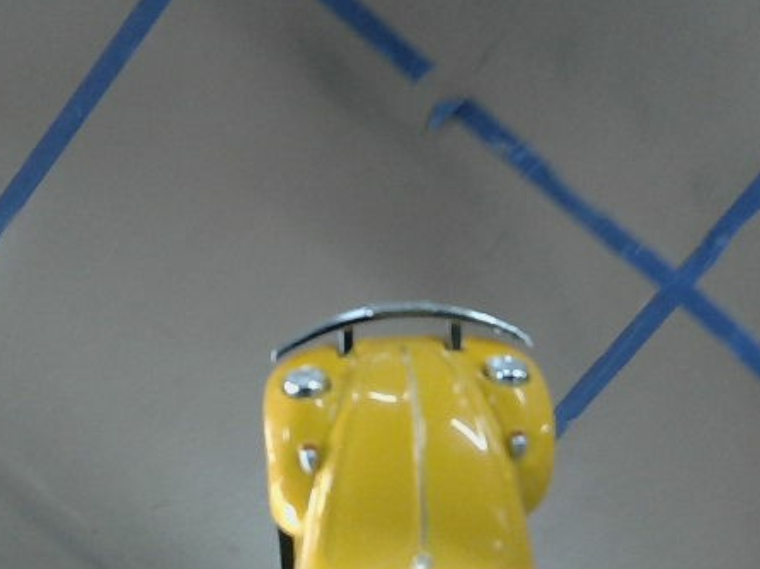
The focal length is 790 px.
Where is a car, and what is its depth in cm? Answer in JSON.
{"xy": [409, 442], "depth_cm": 13.0}
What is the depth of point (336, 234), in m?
0.33
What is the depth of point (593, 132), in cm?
31.6
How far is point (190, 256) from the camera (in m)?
0.33
